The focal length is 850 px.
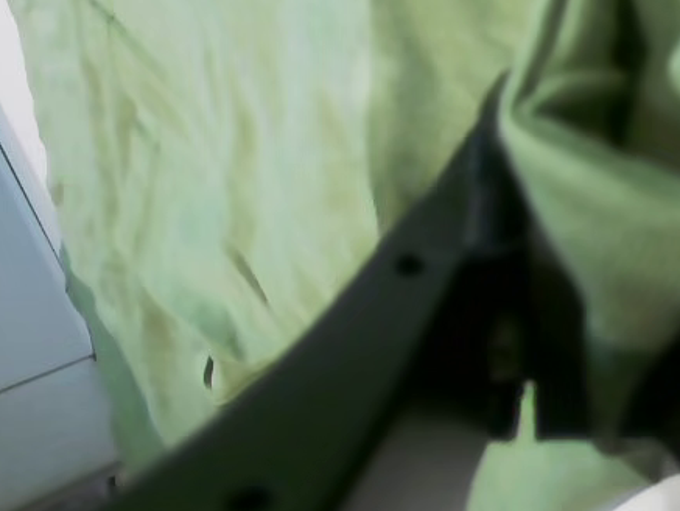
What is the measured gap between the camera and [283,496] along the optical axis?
6.2 cm

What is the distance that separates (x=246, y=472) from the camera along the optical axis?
65 mm

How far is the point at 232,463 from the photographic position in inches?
2.62

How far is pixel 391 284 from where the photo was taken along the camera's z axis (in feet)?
0.27

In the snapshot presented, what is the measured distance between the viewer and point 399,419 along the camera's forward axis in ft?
0.23

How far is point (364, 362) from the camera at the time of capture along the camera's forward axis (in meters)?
0.07

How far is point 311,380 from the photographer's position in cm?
7.4
